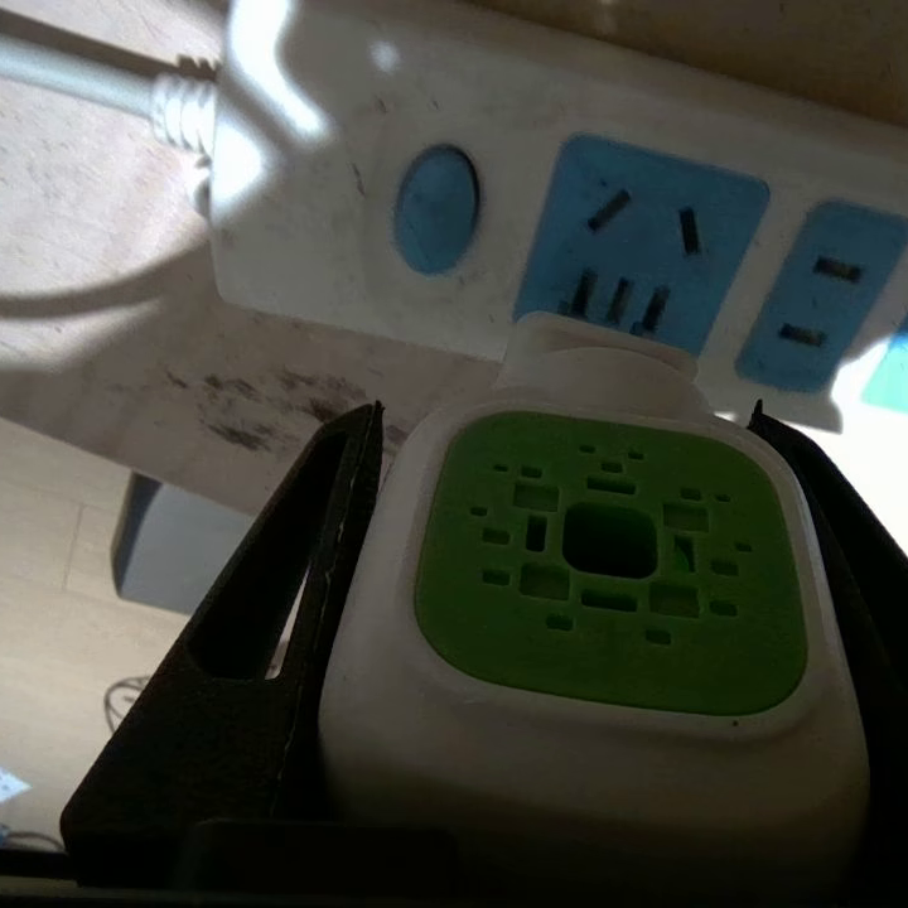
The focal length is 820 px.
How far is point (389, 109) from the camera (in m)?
0.125
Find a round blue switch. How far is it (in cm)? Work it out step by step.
Location: (439, 193)
Endpoints: (423, 272), (449, 145)
Apparent span = √((449 - 423)² + (272 - 145)²) = 130 px
Actual span ≈ 2.1 cm
Depth = focal length · actual span / apparent span = 820 · 2.1 / 130 = 13.2 cm
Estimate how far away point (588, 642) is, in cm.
8.0
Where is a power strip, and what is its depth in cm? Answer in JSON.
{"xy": [483, 172], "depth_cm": 13.0}
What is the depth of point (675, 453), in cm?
9.9
